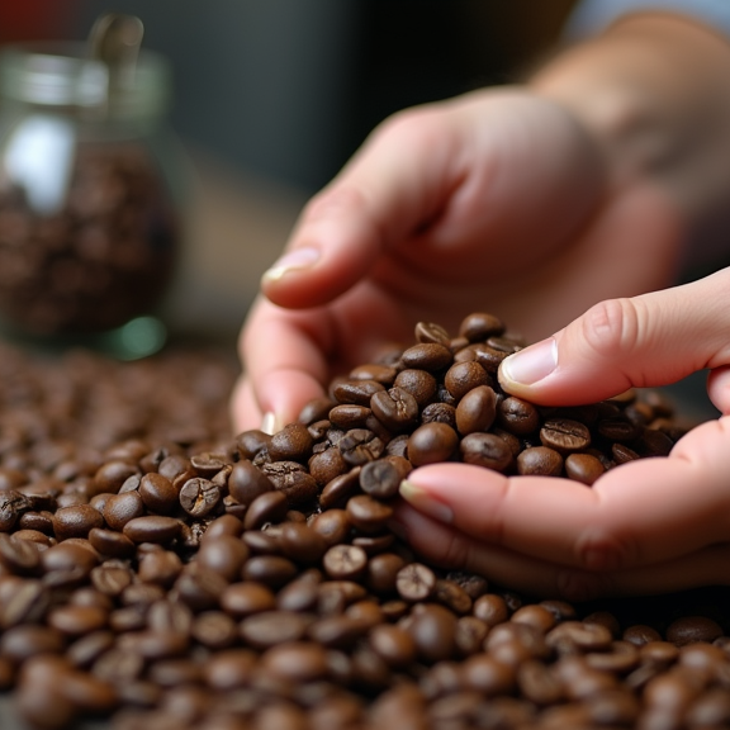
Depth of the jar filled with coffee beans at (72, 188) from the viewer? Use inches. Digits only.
24.7
